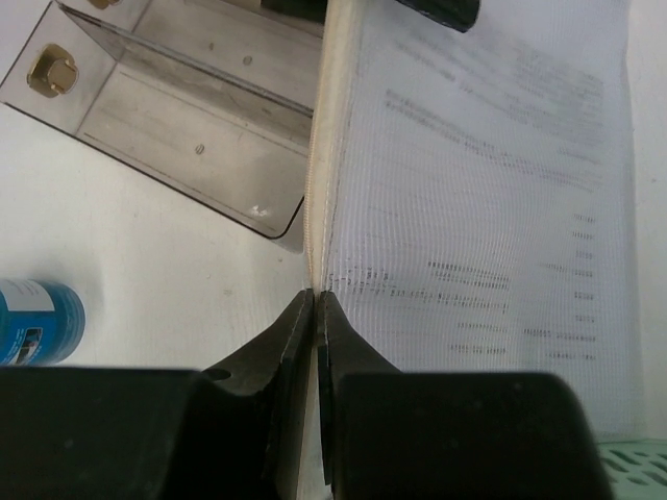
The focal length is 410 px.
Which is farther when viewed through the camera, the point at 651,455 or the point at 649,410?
the point at 649,410

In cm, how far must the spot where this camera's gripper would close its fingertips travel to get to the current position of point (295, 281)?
14.4

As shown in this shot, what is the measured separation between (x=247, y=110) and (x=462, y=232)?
6.86 inches

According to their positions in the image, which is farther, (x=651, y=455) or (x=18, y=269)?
(x=18, y=269)

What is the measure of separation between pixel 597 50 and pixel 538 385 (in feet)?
1.088

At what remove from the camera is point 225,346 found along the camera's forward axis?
0.292 m

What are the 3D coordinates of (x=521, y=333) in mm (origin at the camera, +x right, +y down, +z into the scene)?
(111, 46, 241)

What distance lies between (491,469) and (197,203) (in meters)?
0.309

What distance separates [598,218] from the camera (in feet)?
0.861

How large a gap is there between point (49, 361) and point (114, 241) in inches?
3.85

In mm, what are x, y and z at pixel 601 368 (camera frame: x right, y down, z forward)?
(163, 68, 245)

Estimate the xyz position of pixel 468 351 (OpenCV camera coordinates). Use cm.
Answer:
(7.5, 5.3, 22.7)

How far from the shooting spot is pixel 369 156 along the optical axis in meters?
0.197

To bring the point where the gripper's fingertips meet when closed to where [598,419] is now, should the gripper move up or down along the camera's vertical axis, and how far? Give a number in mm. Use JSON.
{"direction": "down", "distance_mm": 79}

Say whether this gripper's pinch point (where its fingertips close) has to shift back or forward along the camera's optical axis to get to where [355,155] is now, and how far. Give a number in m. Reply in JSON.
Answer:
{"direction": "forward", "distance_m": 0.040}

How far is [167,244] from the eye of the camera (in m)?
0.310

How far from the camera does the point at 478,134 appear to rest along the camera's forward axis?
0.249m

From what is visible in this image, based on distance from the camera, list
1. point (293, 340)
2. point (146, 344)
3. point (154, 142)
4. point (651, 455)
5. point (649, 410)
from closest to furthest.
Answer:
1. point (293, 340)
2. point (651, 455)
3. point (649, 410)
4. point (146, 344)
5. point (154, 142)

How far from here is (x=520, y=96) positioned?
0.872 ft

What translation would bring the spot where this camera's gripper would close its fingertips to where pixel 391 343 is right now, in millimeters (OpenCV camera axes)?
(34, 26, 51)

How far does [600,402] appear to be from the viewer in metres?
0.240

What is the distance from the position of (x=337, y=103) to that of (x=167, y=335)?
0.722 ft

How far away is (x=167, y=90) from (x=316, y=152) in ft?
0.769

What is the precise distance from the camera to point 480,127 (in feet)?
0.822

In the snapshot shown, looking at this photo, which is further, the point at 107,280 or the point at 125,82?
the point at 125,82

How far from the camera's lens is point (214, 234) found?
0.306m

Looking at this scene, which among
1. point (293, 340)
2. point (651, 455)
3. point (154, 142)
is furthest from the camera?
point (154, 142)
